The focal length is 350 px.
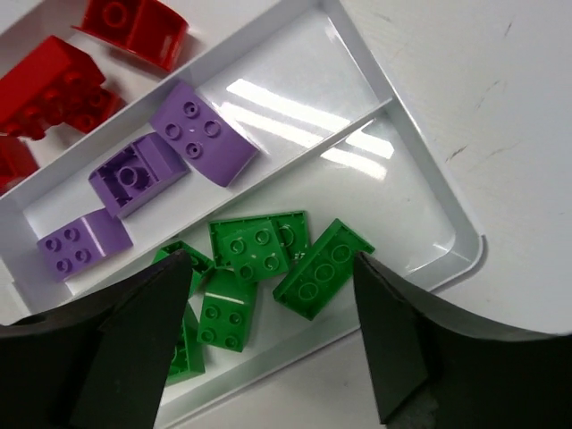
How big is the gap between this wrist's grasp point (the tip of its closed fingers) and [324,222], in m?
0.091

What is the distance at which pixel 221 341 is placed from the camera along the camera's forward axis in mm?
231

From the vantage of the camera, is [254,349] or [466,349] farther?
[254,349]

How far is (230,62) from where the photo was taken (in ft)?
0.741

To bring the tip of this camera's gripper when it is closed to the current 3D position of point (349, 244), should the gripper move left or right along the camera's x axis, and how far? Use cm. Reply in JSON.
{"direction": "right", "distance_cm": 4.5}

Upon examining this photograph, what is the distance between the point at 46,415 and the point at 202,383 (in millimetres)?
212

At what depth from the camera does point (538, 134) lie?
217 millimetres

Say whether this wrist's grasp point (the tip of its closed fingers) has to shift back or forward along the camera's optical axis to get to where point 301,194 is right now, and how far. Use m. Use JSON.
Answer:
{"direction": "forward", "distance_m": 0.083}

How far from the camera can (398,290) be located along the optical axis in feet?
0.328

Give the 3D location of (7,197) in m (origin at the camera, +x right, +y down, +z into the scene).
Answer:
(-0.187, -0.015, 0.233)

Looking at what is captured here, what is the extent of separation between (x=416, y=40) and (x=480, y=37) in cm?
3.9

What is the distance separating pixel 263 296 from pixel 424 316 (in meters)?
0.173

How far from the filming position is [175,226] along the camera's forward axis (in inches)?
9.71

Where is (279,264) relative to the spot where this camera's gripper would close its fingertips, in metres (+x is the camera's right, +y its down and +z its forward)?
(0.002, 0.010, 0.058)

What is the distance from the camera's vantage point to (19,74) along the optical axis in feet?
0.623

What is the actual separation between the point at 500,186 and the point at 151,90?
22.6 centimetres

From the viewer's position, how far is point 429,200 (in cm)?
22.4

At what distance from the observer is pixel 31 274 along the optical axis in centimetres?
23.8

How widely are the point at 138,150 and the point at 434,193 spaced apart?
189 mm

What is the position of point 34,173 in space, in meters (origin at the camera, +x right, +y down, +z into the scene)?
(-0.163, -0.030, 0.225)

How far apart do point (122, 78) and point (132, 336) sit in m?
0.208

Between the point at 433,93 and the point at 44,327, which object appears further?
the point at 433,93

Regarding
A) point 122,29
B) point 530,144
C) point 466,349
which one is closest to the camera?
point 466,349

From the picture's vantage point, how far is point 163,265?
0.399ft

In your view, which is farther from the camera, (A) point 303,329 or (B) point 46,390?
(A) point 303,329

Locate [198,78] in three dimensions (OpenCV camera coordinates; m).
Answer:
(-0.056, -0.091, 0.223)

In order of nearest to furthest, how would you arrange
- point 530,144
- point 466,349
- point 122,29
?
point 466,349 → point 122,29 → point 530,144
